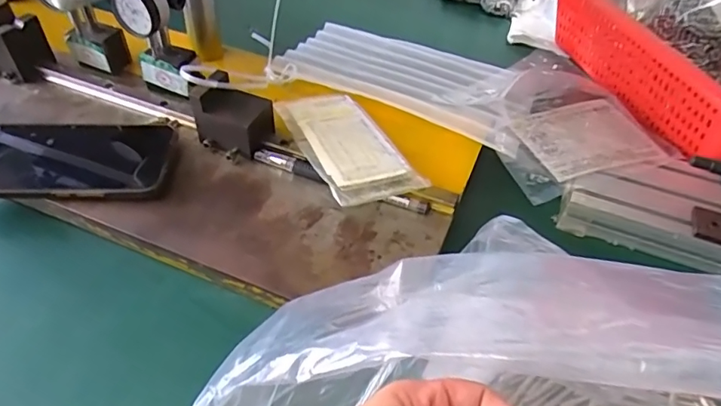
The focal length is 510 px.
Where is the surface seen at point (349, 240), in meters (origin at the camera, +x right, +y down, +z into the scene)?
(-0.008, 0.027, 0.370)

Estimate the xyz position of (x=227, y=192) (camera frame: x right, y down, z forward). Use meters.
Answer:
(-0.104, -0.008, 0.399)

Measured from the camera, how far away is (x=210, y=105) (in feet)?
1.33

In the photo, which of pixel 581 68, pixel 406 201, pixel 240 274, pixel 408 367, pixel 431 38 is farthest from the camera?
pixel 431 38

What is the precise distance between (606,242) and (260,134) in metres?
0.29

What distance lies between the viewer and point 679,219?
38.5 cm

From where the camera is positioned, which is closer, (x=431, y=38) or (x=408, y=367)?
(x=408, y=367)

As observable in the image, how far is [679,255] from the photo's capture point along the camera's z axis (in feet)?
1.27

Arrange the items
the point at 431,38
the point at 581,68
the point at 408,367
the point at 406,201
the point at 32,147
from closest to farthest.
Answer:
1. the point at 408,367
2. the point at 406,201
3. the point at 32,147
4. the point at 581,68
5. the point at 431,38

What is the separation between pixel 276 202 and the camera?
15.47 inches

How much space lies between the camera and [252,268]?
13.89 inches

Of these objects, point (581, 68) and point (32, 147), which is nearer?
point (32, 147)

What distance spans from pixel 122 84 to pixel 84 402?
299 mm

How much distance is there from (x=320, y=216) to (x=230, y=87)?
0.14 meters

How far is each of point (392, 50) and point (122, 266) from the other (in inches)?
14.43

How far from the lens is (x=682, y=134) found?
44.6cm

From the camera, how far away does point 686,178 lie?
409 millimetres

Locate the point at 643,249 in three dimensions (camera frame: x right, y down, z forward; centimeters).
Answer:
(22.0, 3.6, 39.5)

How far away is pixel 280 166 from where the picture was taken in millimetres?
415

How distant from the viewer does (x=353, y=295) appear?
0.938ft

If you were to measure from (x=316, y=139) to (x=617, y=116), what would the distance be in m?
0.28

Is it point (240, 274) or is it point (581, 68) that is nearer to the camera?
point (240, 274)

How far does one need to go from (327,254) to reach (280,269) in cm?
3.4
